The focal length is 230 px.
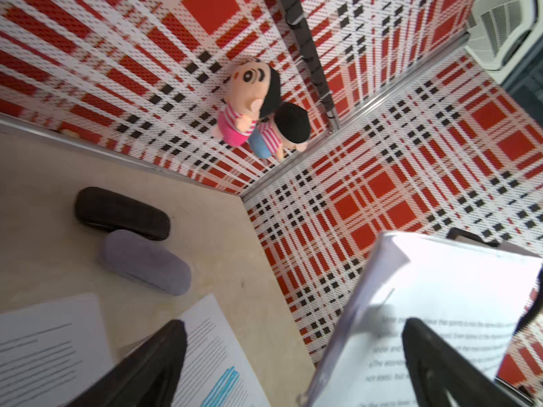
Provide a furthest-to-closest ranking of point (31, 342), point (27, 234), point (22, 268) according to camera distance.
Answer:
1. point (27, 234)
2. point (22, 268)
3. point (31, 342)

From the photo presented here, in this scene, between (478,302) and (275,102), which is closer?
(478,302)

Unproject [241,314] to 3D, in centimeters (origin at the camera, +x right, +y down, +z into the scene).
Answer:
(-7.1, 25.5, 57.5)

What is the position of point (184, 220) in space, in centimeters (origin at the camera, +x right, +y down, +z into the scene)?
(-21.1, 3.9, 58.8)

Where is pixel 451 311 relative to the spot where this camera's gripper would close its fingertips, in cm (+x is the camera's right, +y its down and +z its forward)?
(7.5, -0.2, 0.5)

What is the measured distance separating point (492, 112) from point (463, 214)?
31.4cm

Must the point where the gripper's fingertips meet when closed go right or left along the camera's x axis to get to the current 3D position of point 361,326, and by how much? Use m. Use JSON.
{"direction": "right", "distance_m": 0.026}

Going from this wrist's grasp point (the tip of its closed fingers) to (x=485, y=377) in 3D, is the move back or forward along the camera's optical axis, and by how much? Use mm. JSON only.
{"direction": "back", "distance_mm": 36}

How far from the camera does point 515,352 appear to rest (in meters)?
0.560

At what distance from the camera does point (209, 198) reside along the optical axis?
2.399 feet

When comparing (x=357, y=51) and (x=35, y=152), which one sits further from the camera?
(x=357, y=51)

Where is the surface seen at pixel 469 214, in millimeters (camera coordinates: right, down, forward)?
(606, 32, 642)

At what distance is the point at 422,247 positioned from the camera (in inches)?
3.43

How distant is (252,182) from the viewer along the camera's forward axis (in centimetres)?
94.8

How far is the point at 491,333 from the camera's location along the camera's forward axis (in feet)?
0.379

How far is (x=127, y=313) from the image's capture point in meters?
0.371

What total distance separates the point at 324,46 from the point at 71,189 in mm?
566

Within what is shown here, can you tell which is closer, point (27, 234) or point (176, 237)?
point (27, 234)

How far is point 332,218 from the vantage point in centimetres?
83.6

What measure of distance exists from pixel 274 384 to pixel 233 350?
0.465 ft

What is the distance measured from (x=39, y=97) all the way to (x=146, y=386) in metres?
0.529

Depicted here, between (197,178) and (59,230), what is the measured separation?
0.437m

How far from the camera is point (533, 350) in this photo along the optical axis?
0.544 meters

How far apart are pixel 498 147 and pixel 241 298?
0.860m

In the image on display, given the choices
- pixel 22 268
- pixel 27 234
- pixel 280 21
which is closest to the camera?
pixel 22 268

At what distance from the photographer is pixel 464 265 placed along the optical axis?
97mm

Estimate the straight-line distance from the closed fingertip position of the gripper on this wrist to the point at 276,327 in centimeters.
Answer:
63.7
